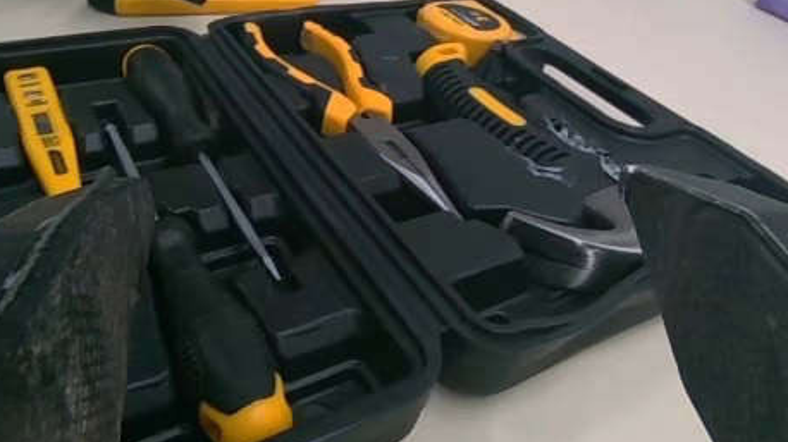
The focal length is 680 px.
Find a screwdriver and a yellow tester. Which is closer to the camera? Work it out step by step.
Screwdriver: at (222, 358), depth ≈ 18.1 cm
Yellow tester: at (47, 136), depth ≈ 26.2 cm
Compare the depths: 18.1 < 26.2
Closer: screwdriver
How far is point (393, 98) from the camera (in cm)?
32.0
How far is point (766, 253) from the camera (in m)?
0.067
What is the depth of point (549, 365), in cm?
21.7
